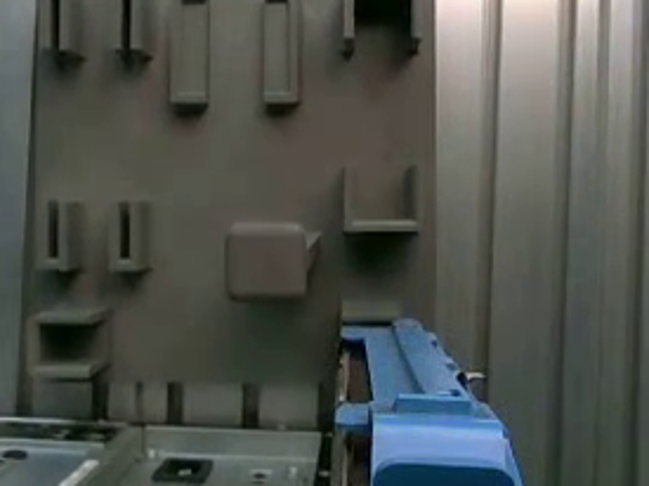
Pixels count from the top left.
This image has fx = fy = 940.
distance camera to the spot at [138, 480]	43.5 cm
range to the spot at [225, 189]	48.8 cm
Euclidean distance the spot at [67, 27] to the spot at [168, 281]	13.9 cm
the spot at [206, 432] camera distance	48.7 cm
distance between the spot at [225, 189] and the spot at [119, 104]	7.1 cm
